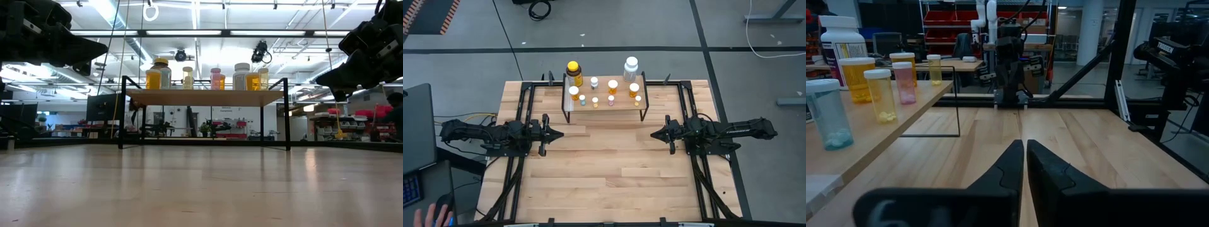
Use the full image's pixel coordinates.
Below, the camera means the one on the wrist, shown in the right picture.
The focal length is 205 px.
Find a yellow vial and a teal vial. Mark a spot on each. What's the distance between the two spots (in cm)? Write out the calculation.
Yellow vial: at (882, 94), depth ≈ 23.7 cm
Teal vial: at (828, 113), depth ≈ 18.2 cm
Difference across the image ≈ 2.7 cm
Depth difference = 23.7 - 18.2 = 5.5 cm
Distance = √(difference across the image² + depth difference²) = √(2.7² + 5.5²) = 6.1 cm
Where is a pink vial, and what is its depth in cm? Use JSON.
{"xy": [904, 82], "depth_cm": 30.6}
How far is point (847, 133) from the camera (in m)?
0.196
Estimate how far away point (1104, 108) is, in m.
0.767
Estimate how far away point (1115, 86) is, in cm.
71.7
